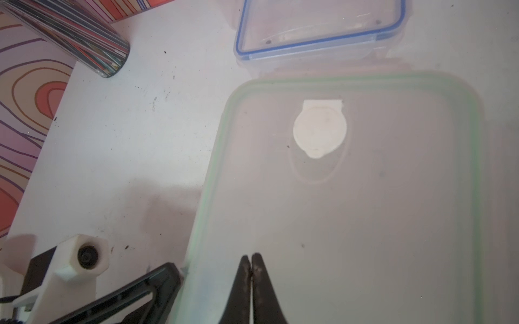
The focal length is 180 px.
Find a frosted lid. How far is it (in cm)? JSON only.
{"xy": [282, 27], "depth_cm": 22.6}
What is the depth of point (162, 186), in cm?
23.5
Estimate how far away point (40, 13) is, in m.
0.26
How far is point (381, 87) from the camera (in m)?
0.16
